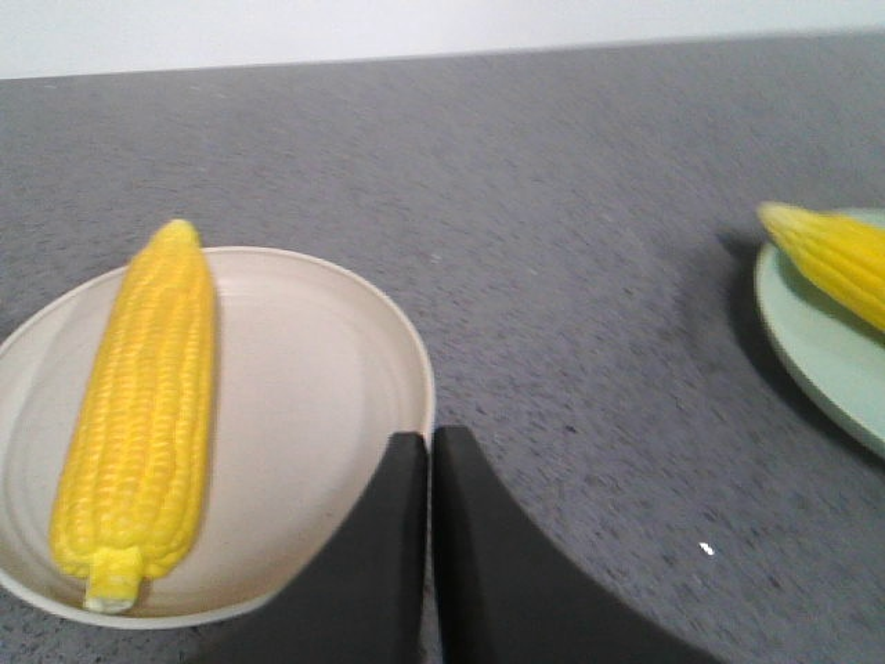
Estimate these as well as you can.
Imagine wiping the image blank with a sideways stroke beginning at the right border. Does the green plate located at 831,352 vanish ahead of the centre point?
yes

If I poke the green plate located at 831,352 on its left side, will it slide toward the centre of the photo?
no

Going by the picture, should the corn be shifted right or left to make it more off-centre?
left

